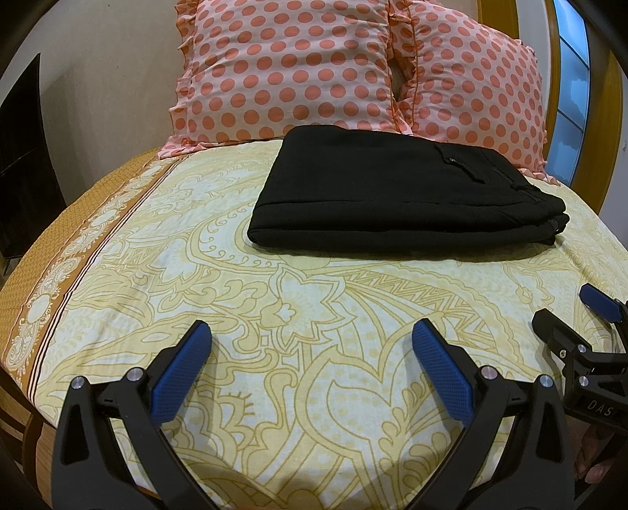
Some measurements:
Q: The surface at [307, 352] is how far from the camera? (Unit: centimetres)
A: Around 10.8 centimetres.
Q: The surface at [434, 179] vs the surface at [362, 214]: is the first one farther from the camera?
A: Yep.
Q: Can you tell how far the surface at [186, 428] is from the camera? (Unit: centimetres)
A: Around 7.5 centimetres.
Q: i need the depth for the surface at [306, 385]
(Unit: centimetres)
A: Around 9.6 centimetres.
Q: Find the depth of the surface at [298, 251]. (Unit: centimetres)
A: Around 16.3 centimetres.
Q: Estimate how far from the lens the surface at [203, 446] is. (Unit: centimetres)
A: Around 7.0 centimetres.
